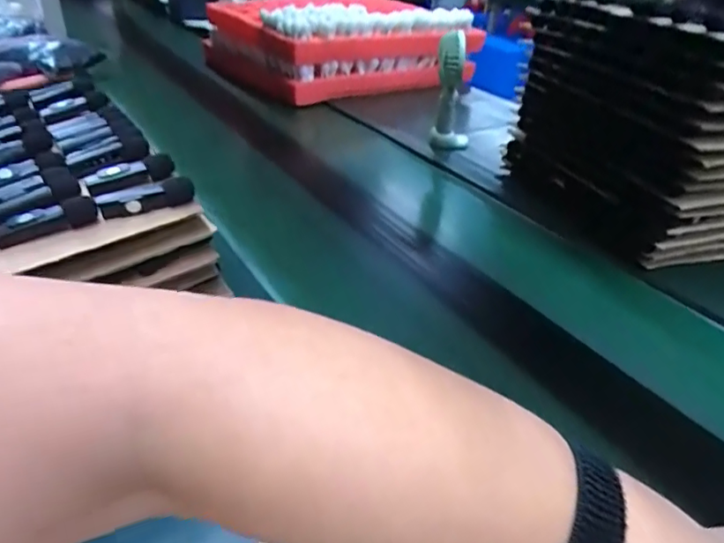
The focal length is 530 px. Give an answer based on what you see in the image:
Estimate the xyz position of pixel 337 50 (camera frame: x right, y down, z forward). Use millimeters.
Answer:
(-48, -426, 1025)

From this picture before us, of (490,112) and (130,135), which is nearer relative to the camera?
(130,135)

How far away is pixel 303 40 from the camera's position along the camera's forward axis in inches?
39.42

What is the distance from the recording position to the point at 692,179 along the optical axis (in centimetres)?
56.7

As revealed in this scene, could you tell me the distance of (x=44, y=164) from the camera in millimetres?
430

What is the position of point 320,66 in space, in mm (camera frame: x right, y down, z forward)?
(-81, -402, 1042)

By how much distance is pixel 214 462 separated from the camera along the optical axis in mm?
154

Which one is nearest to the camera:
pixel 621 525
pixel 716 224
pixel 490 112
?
pixel 621 525

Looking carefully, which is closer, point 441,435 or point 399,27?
point 441,435

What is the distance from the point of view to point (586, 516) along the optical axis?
0.594 feet

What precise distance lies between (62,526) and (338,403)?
3.37 inches

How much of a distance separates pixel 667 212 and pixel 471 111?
68.2 cm

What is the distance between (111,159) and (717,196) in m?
0.624

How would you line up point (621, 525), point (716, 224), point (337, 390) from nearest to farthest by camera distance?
point (337, 390) → point (621, 525) → point (716, 224)

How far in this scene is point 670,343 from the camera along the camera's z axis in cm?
70.7

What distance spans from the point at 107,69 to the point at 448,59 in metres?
0.846

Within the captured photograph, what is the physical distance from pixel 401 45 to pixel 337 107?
18.6 cm

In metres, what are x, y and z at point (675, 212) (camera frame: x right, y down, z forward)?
(0.351, -0.066, 0.596)

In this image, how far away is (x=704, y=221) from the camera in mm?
616

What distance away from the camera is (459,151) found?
0.933 metres

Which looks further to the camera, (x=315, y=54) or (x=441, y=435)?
(x=315, y=54)

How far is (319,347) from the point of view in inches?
6.61

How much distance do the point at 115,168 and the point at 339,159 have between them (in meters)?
0.933
